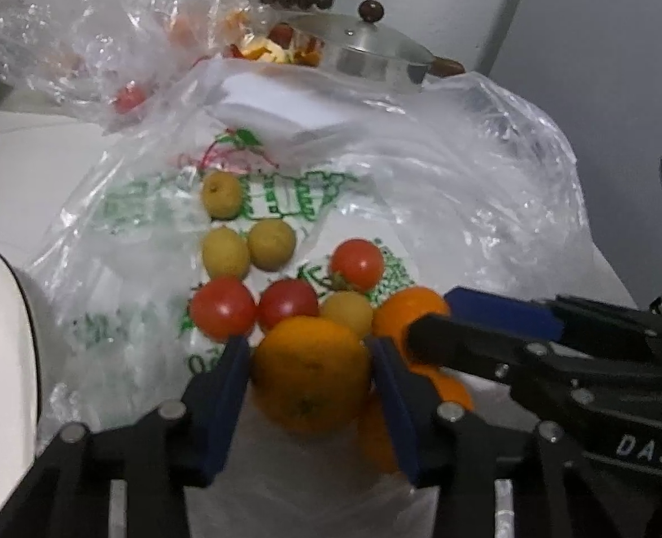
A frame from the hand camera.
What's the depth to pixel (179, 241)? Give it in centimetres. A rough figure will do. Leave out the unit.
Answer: 17
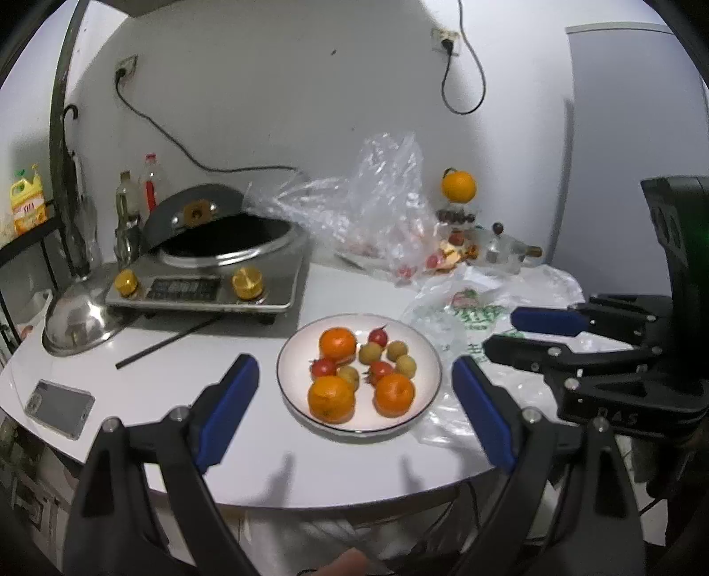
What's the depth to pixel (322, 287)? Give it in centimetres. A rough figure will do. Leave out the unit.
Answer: 49
